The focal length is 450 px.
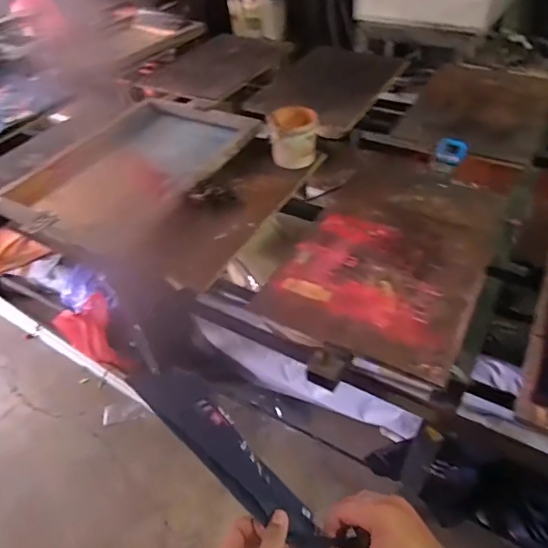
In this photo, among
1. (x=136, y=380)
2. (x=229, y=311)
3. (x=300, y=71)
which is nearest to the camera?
(x=229, y=311)

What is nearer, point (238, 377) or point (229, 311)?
point (229, 311)

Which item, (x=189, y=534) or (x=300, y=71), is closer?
(x=189, y=534)

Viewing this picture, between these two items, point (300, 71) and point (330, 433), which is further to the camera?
point (300, 71)

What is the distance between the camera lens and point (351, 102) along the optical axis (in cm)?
219.7

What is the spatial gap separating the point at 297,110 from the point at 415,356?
2.571 feet

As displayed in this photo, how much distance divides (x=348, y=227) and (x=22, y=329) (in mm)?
1775

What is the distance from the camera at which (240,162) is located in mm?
1349

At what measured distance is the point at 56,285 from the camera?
6.806 feet

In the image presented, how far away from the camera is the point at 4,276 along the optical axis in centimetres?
216.4

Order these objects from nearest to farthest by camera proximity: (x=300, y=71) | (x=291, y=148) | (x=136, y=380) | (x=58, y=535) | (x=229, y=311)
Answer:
1. (x=229, y=311)
2. (x=291, y=148)
3. (x=58, y=535)
4. (x=136, y=380)
5. (x=300, y=71)

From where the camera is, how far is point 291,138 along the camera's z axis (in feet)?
4.007

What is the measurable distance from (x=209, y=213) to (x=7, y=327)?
157.9 centimetres

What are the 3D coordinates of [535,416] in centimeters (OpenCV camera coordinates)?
(42.2, 23.0, 72.3)

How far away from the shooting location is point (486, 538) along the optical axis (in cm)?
127.0

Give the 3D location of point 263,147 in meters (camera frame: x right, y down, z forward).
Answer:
(-0.032, -0.391, 1.391)

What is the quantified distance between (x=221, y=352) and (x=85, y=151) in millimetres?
852

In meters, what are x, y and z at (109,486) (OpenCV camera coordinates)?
(-0.519, 0.671, 1.421)

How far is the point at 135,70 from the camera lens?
2.338 m

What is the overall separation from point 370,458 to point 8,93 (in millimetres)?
2039

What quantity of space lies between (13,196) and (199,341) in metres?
0.805

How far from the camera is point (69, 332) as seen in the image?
1.766 m

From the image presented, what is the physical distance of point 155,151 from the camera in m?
1.437
